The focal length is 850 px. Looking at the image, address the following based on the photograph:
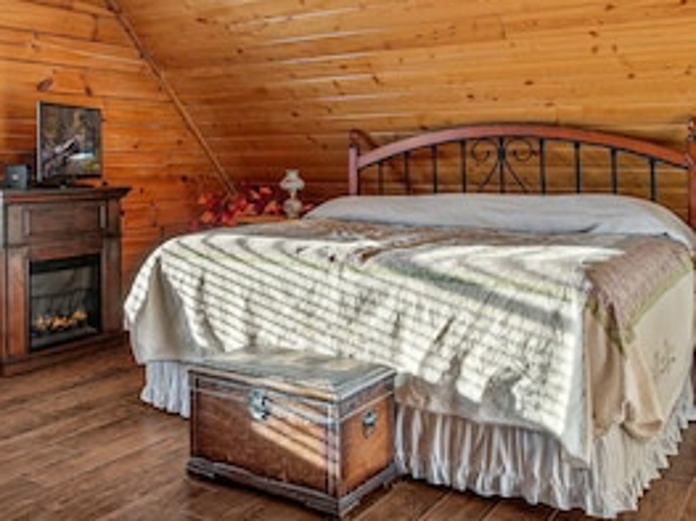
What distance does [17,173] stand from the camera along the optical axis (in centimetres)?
410

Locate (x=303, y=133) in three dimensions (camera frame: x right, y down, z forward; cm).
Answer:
(-30, -81, 540)

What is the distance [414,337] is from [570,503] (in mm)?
645

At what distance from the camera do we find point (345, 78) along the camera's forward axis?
4.85 m

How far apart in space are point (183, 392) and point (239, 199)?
7.63 feet

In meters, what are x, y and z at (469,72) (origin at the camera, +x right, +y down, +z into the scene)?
(0.61, -0.99, 4.57)

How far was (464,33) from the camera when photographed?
14.2ft

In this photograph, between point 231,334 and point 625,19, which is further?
point 625,19

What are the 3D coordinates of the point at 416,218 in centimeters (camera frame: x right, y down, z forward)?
(32, -23, 451)

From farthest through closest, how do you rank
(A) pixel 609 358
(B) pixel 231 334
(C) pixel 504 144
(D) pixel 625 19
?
1. (C) pixel 504 144
2. (D) pixel 625 19
3. (B) pixel 231 334
4. (A) pixel 609 358

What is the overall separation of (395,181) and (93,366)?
2.17 metres

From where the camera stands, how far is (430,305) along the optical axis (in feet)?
9.70

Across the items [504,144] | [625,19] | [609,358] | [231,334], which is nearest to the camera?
[609,358]

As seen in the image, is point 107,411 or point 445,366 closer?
point 445,366

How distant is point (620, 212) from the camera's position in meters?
4.14

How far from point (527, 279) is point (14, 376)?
2480 millimetres

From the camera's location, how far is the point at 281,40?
4.71 meters

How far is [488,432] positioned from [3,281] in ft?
7.72

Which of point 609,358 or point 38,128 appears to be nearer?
point 609,358

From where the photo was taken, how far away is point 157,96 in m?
5.35

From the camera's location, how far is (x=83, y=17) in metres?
4.70

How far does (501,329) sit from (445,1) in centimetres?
199

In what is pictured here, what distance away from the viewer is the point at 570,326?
8.90ft
